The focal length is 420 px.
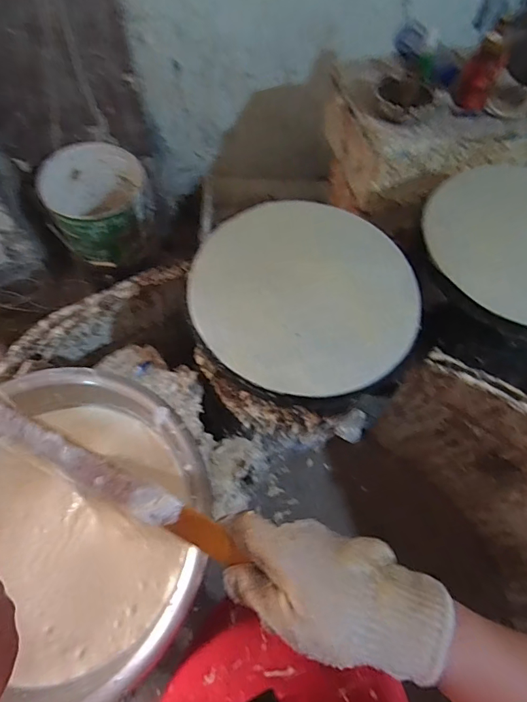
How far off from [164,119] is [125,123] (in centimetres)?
13.5

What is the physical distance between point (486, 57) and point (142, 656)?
4.234 ft

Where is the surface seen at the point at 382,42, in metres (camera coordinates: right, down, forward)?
(0.386, -0.997, 1.371)

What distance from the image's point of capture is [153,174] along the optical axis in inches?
63.72

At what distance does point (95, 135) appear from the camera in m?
1.404

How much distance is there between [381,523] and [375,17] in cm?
161.9

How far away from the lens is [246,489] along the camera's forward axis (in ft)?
4.587

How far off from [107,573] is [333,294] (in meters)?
0.596

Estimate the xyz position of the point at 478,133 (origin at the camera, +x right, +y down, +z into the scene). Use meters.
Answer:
(0.491, -0.497, 0.970)

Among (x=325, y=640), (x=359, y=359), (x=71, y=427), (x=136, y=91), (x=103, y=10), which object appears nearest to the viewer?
(x=325, y=640)

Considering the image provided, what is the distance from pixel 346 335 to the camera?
691 millimetres

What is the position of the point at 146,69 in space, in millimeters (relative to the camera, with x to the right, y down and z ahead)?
(-365, -875, 1318)

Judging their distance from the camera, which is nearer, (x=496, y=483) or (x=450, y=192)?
(x=450, y=192)

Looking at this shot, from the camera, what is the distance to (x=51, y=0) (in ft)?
3.484

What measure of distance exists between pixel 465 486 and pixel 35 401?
115.1cm

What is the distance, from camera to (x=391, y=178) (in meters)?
1.002

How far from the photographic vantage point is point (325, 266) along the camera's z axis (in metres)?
0.745

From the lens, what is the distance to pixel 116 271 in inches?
56.97

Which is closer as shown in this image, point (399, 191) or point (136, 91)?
point (399, 191)

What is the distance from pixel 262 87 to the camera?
1473mm

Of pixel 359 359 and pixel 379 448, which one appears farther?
pixel 379 448

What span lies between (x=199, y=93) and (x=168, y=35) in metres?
0.196

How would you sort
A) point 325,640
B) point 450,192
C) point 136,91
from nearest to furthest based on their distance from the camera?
point 325,640
point 450,192
point 136,91
